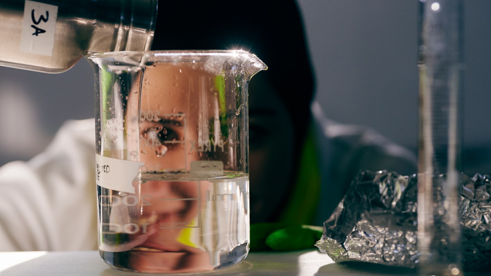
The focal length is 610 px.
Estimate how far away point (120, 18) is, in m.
0.32
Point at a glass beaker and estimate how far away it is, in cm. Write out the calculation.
Pixel: (172, 159)
Edges: (171, 271), (174, 52)
Apparent size = √((174 − 171)² + (271 − 52)²) = 219 px
True size ≈ 10.6 cm
Depth = focal length × true size ÷ apparent size = 610 × 10.6 ÷ 219 = 29.5 cm
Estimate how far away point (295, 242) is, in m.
0.36
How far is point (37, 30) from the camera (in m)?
0.30
